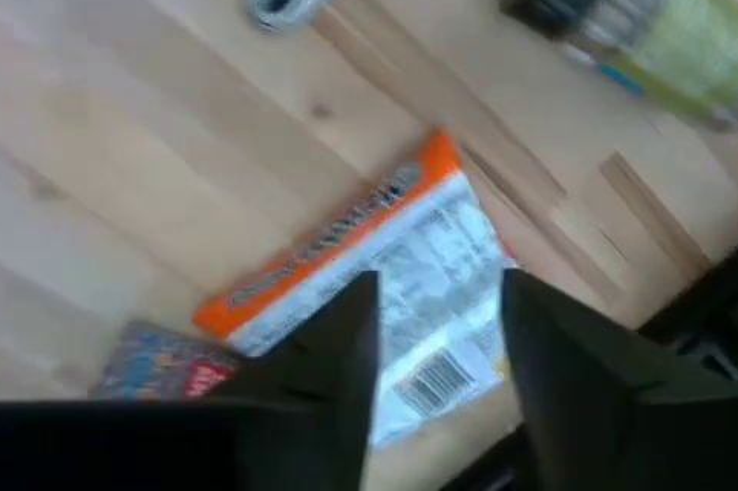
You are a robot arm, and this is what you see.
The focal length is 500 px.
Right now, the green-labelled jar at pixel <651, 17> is 128 mm from the gripper tips.
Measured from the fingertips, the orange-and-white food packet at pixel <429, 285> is 111 mm away.
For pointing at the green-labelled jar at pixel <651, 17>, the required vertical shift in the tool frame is up.
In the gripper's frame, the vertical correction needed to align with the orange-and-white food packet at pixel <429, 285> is 51 mm down.
